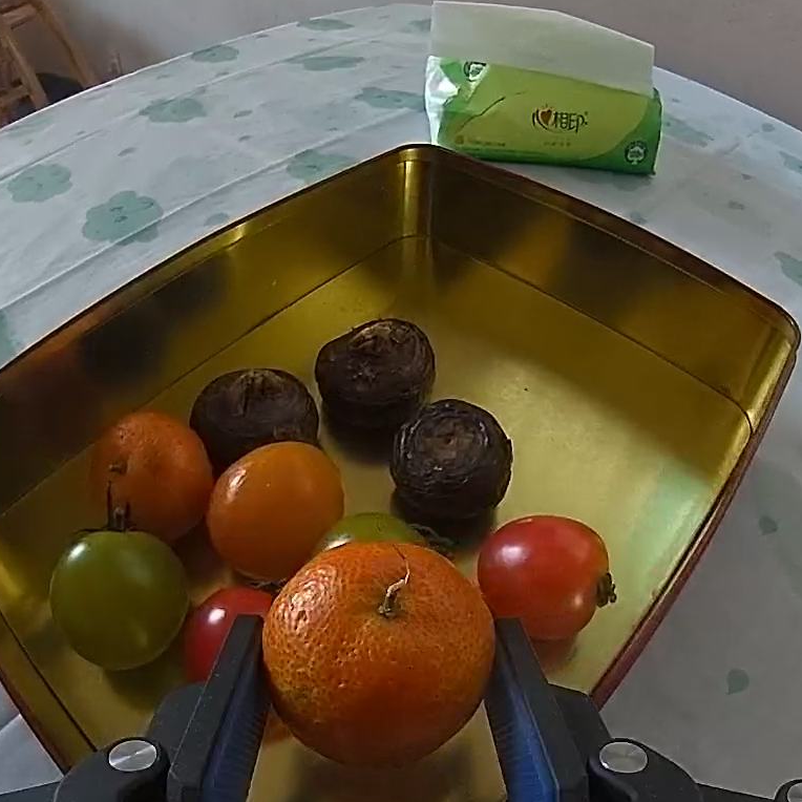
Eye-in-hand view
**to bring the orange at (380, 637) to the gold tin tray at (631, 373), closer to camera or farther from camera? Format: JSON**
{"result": "farther"}

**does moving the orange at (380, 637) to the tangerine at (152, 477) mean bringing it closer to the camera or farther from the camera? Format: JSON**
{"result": "farther"}

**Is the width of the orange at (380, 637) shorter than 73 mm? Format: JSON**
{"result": true}

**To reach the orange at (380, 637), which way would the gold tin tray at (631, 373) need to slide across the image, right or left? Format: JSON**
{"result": "left"}

